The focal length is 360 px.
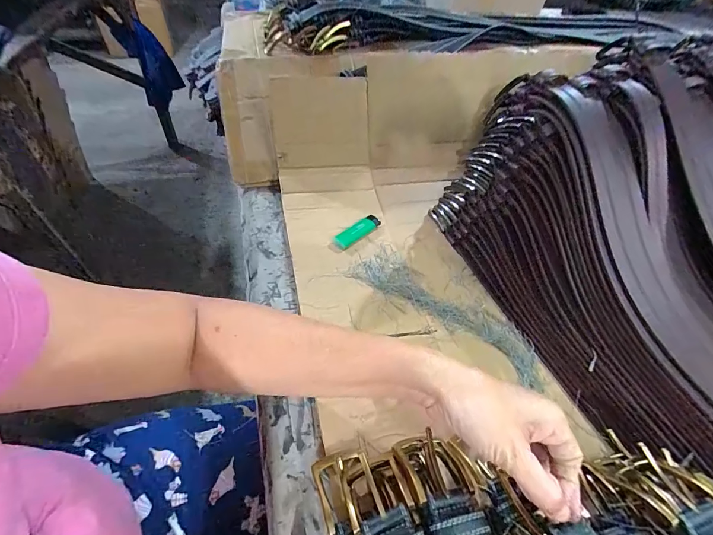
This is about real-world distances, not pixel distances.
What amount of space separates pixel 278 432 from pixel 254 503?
11.7cm

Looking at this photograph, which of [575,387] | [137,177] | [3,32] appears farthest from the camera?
[137,177]

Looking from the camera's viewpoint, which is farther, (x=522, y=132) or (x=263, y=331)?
(x=522, y=132)

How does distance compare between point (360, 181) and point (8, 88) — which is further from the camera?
point (8, 88)

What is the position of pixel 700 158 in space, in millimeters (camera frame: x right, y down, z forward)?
(416, -132, 430)

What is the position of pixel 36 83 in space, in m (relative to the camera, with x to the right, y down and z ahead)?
(-1.248, -0.716, 1.388)

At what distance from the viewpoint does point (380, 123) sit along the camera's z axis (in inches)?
24.96

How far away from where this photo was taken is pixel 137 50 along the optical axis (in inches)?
78.76

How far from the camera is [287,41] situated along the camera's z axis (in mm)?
614

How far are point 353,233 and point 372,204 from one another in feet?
0.260

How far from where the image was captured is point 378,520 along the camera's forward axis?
245 millimetres

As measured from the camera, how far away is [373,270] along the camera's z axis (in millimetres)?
471

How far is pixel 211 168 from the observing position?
6.620ft

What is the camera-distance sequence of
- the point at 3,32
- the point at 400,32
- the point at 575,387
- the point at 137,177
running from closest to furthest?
the point at 575,387, the point at 400,32, the point at 3,32, the point at 137,177

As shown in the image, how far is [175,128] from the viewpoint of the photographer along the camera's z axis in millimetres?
2347

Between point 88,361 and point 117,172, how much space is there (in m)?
2.108

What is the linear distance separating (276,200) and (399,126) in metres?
0.265

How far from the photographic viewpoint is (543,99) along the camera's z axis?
38.0 cm

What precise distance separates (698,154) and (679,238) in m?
0.120

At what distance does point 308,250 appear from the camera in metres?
0.487

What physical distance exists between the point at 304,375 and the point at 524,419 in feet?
0.514

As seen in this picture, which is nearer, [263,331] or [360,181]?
[263,331]

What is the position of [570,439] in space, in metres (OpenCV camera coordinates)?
(0.146, 0.117, 0.242)
